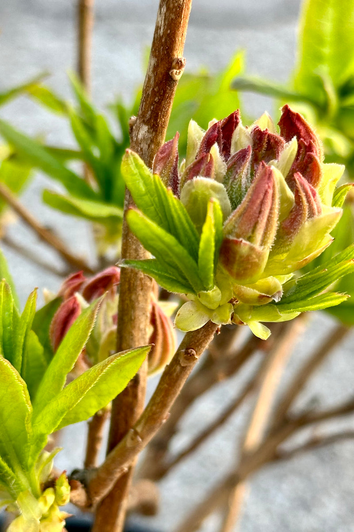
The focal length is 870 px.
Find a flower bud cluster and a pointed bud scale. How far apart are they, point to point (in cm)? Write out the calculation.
Flower bud cluster: at (253, 207), depth ≈ 11.7 cm
Pointed bud scale: at (251, 229), depth ≈ 11.8 cm
Offset across the image ≈ 0.3 cm
Depth offset = 11.8 - 11.7 = 0.1 cm
Straight-line distance = √(offset across the image² + depth offset²) = √(0.3² + 0.1²) = 0.3 cm
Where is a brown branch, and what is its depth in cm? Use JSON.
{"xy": [153, 410], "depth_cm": 13.5}
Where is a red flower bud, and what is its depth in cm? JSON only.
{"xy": [160, 339], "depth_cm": 15.0}
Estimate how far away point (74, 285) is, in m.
0.155
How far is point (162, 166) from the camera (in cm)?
12.4
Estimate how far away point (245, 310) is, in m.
0.127
